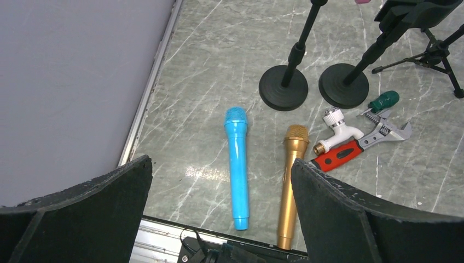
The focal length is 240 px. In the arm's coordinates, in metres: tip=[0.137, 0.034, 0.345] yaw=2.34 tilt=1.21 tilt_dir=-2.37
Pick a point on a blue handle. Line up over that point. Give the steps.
Blue handle: pixel (236, 128)
Where the gripper would land: (226, 195)
Offset right in the picture ~ 0.017 m
Offset up in the picture ~ 0.125 m
Picture right, in the arm's axes = (cos(yaw), sin(yaw)) = (cos(2.34), sin(2.34)) = (-0.696, 0.718)
Picture up, in the arm's axes = (-sin(yaw), cos(yaw)) = (-0.718, -0.696)
Move = offset right * picture right + offset up * picture up = 0.017 * (-0.696, 0.718) + 0.125 * (-0.718, -0.696) = (-0.102, -0.075) m
New position = tip + move = (0.137, 0.034) + (-0.102, -0.075) = (0.035, -0.041) m
Distance to move = sqrt((-0.102)**2 + (-0.075)**2) = 0.127 m
Lined up to begin with (within 0.02 m)? 0.127 >= 0.02, so no
